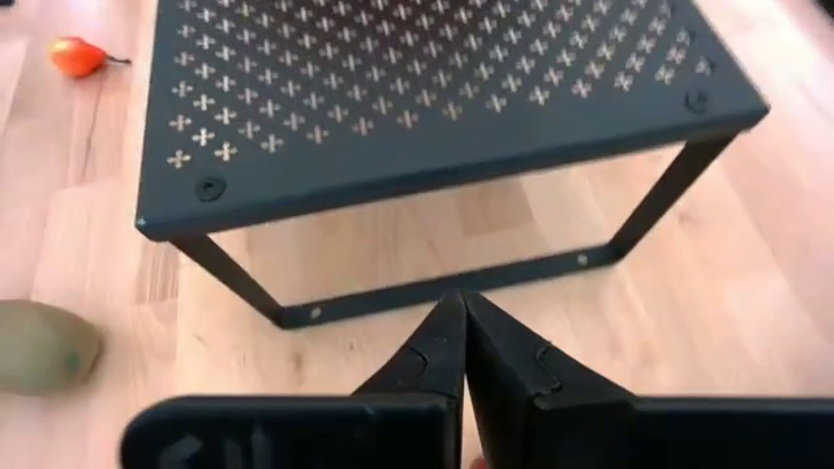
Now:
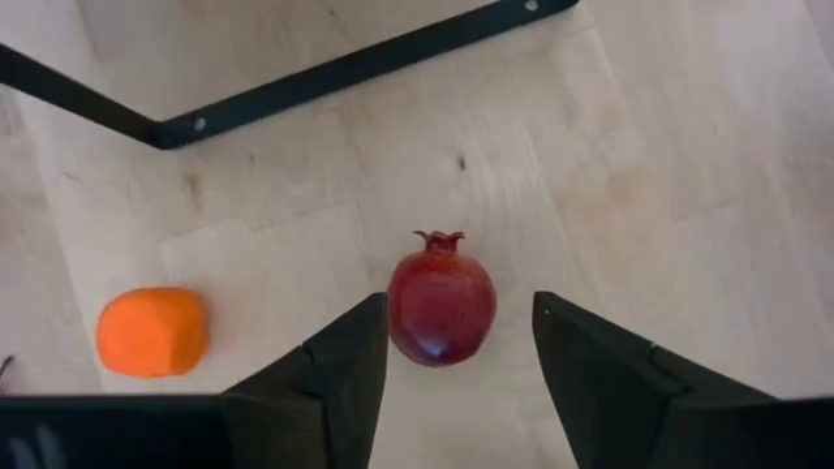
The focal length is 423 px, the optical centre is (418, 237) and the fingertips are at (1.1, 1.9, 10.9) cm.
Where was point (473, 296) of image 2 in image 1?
out of view
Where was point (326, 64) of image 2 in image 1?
[422, 281]
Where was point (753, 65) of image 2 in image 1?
[760, 328]
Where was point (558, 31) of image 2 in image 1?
[604, 281]
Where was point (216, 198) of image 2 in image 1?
[316, 375]
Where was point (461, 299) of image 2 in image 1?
out of view
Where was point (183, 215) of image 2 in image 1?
[284, 386]
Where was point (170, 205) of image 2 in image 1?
[275, 374]
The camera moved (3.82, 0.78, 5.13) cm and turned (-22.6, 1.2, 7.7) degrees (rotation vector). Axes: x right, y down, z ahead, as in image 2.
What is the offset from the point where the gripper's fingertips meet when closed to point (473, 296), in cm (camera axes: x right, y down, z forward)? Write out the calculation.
In image 1: out of view, so can't triangulate
Depth ≈ 15.6 cm
Right of the camera = (x − centre x) × depth ÷ focal length = (473 − 418) × 15.6 ÷ 423 = 2.0 cm
Down from the camera = (y − centre y) × depth ÷ focal length = (296 − 237) × 15.6 ÷ 423 = 2.2 cm
Offset = (right, down, depth) − fingertips = (2.0, 2.2, 15.6) − (1.1, 1.9, 10.9) = (0.9, 0.3, 4.7) cm
Between the fingers? no
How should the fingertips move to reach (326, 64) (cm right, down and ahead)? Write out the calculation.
In image 1: (422, 281)
Lens distortion: small
Corrected for the turn = (422, 281) rotated by (22.6, -1.2, -7.7) degrees = (407, 111)
Disparity in x = 407 − 326 = 81 px
Pixels from centre = 407 − 418 = -11 px
Depth = (focal length × move right − pixels from centre × move ahead) ÷ disparity = (423 × 3.82 − (-11) × 5.13) ÷ 81 = (1615.86 − (-56.43)) ÷ 81 = 1672.29 ÷ 81 = 20.6 cm
Right of the camera = (x − centre x) × depth ÷ focal length = (326 − 418) × 20.6 ÷ 423 = -4.5 cm
Down from the camera = (y − centre y) × depth ÷ focal length = (64 − 237) × 20.6 ÷ 423 = -8.4 cm
Offset = (right, down, depth) − fingertips = (-4.5, -8.4, 20.6) − (1.1, 1.9, 10.9) = (-5.6, -10.3, 9.7) cm
Between the fingers? no
